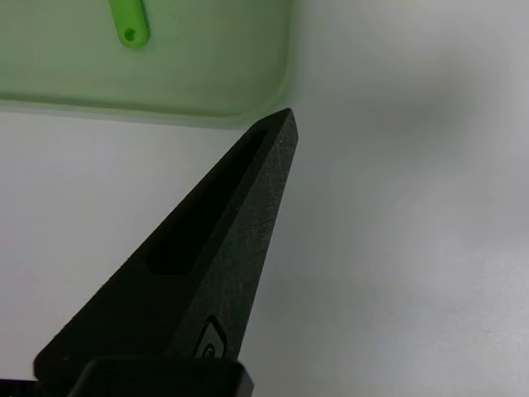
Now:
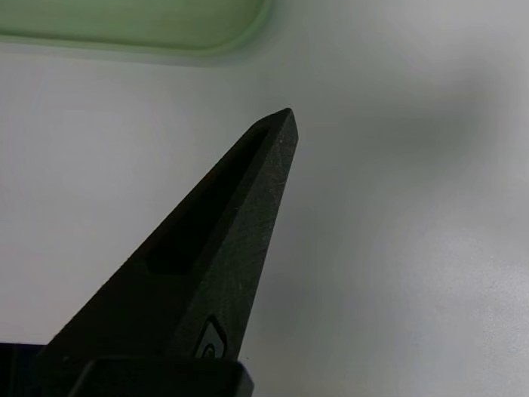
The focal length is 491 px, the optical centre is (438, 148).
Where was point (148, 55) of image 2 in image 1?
[176, 119]
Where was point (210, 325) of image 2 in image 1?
on the gripper
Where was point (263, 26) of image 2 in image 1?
[282, 92]
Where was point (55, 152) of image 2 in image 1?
[90, 207]
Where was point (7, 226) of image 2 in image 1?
[45, 275]
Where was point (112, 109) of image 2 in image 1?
[143, 167]
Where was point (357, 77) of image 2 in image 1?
[367, 140]
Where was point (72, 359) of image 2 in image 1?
on the gripper
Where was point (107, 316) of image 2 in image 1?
on the gripper
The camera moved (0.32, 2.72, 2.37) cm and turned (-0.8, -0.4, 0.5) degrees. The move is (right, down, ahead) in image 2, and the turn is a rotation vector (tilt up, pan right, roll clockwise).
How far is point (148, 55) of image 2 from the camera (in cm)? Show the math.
Match in image 1: (176, 119)
Lens distortion: small
Without the rotation = (176, 119) rotated by (0.8, 0.4, -0.5) degrees = (180, 115)
Shift in y = 115 - 55 = 60 px
Pixels from centre = 115 - 148 = -33 px
Depth = (focal length · move down - pixels from centre · move ahead) / shift = (491 · 2.72 - (-33) · 2.37) / 60 = (1335.52 - (-78.21)) / 60 = 1413.73 / 60 = 23.6 cm
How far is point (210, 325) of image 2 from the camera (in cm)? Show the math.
Match in image 1: it moves with the camera, so can't triangulate
Depth ≈ 7.6 cm
